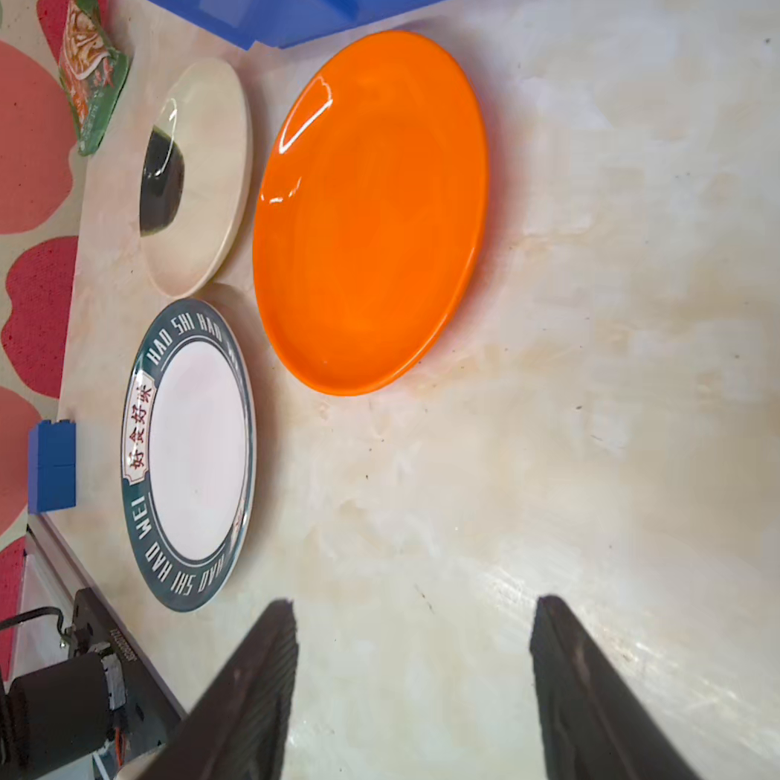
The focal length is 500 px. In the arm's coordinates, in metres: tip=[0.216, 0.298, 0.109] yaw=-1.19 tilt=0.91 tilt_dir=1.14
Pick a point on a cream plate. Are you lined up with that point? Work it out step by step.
Cream plate: pixel (216, 146)
Spot straight below the gripper: (593, 538)
Gap right in the image: about -0.242 m
Gap up in the image: about 0.209 m
Image right, in the arm's axes = (cos(yaw), sin(yaw)) = (cos(-1.19), sin(-1.19)) = (0.372, -0.928)
Image up, in the arm's axes = (-sin(yaw), cos(yaw)) = (0.928, 0.372)
Move = gap right * image right + gap up * image up = -0.242 * (0.372, -0.928) + 0.209 * (0.928, 0.372) = (0.104, 0.302) m
Target = tip + move = (0.216, 0.298) + (0.104, 0.302) = (0.320, 0.600) m
Length of the move = sqrt(0.104^2 + 0.302^2) = 0.319 m
Lined up (within 0.02 m)? 0.319 >= 0.02, so no
